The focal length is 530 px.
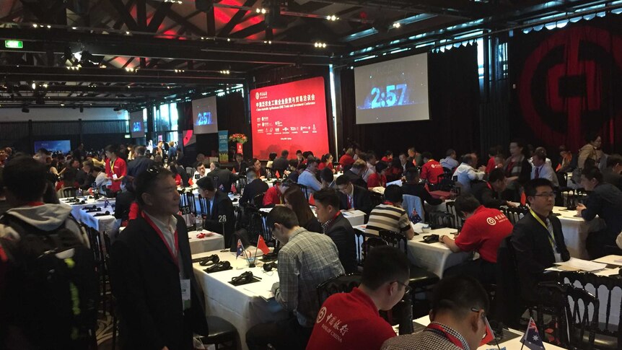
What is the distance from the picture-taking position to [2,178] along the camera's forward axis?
2104 millimetres

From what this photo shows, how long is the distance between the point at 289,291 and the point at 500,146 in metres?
7.94

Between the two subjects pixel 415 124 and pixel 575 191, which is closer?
pixel 575 191

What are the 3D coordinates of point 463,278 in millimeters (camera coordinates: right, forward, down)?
(555, 1911, 378)

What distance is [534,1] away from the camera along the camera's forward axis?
9719mm

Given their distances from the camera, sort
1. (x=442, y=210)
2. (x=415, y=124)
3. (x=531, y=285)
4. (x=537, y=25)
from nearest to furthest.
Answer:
(x=531, y=285) → (x=442, y=210) → (x=537, y=25) → (x=415, y=124)

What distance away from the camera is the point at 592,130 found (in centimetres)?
923

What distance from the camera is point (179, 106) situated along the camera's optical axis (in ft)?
85.5

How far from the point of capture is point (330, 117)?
15.3 meters

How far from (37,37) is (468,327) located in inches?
421

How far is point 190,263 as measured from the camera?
254 centimetres

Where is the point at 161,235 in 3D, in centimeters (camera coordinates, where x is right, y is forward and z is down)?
(-67, 236, 27)

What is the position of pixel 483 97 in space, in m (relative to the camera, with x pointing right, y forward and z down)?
(3.60, 10.98, -1.63)

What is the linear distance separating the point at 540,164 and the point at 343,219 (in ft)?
16.3

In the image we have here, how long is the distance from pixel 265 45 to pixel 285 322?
34.7 ft

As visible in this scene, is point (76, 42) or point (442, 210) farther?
point (76, 42)

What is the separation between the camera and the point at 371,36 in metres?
13.6

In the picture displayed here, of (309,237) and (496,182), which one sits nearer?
(309,237)

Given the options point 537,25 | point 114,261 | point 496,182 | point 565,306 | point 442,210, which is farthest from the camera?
point 537,25

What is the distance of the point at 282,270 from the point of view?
3.27 metres

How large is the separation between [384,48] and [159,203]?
11514mm

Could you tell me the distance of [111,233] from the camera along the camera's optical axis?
730 cm

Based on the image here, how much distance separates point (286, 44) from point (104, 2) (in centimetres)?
459
